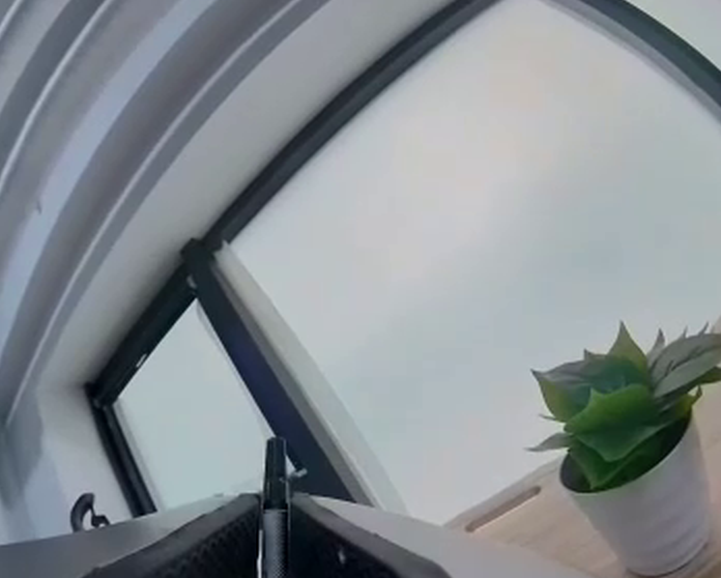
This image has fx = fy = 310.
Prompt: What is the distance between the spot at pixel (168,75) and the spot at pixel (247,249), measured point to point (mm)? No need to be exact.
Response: Straight line: 626 millimetres.

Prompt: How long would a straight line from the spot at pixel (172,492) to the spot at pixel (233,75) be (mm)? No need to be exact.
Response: 1491 millimetres

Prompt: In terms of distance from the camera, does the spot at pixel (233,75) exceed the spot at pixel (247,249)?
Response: nope

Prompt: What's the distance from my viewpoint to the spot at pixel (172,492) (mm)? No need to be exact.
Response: Depth: 924 millimetres.

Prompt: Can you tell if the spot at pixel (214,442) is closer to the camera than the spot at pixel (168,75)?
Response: nope

